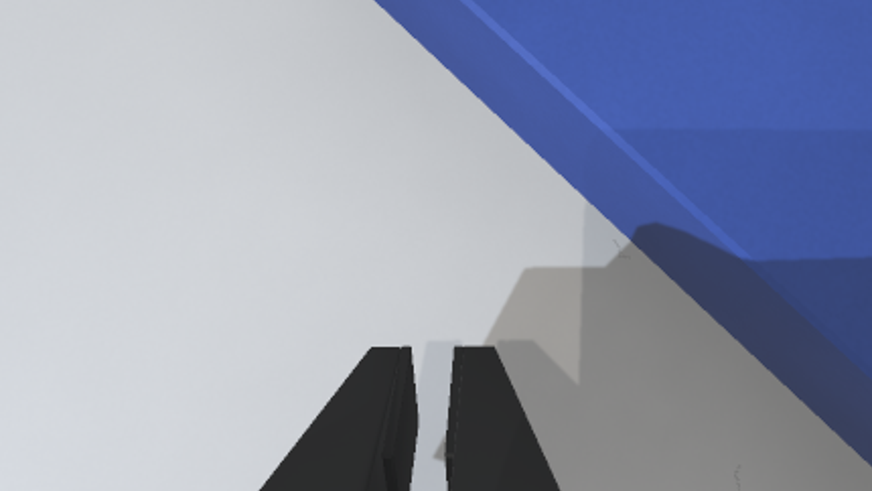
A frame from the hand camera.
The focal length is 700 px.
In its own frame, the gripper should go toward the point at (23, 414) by 66 millimetres left and 13 millimetres down.
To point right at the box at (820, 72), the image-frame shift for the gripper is up.
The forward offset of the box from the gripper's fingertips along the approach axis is 12 millimetres.
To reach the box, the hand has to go right.
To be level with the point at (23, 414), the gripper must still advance 7 millimetres.
